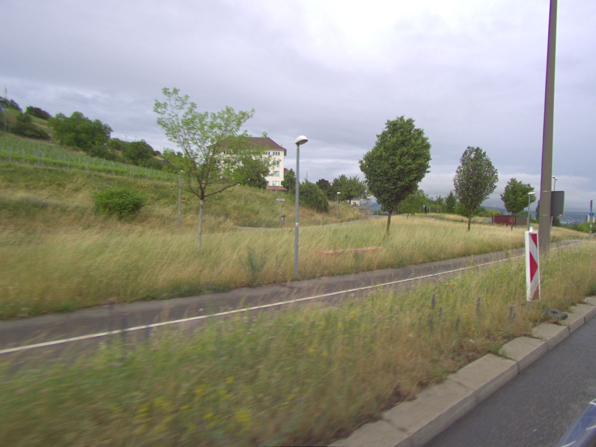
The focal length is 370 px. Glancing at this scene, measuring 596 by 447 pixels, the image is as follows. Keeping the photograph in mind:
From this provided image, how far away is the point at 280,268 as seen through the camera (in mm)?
11329

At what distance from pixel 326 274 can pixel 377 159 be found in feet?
35.1

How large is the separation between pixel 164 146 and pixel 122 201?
501 inches

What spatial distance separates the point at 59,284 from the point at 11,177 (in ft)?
84.9

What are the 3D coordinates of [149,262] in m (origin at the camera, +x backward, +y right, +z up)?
(-9.49, -3.76, -0.94)

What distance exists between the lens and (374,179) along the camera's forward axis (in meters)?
21.0

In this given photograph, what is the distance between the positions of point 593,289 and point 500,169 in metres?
26.2

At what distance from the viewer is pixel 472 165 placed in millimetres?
31127

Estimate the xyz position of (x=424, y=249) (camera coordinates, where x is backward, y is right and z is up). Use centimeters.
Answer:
(-1729, 597, -116)

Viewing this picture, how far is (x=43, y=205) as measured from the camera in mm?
20992

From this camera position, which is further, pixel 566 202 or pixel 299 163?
pixel 566 202

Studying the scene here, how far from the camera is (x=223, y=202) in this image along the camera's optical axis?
37845mm

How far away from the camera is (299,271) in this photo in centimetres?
1138

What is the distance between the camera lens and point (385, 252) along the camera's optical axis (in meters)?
15.0

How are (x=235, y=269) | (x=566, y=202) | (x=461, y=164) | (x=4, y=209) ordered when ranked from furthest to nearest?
(x=461, y=164)
(x=4, y=209)
(x=566, y=202)
(x=235, y=269)

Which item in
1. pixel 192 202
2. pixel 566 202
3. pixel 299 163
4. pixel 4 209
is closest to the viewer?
pixel 299 163

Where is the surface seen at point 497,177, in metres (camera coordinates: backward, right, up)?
(-29.29, 16.00, 3.53)

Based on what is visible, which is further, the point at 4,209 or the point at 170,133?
the point at 4,209

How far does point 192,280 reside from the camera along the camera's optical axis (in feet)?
29.0

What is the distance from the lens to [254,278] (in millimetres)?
9919

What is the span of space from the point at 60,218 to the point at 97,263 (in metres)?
14.0

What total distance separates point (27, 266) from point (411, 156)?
17.6 meters

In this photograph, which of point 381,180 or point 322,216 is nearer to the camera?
point 381,180
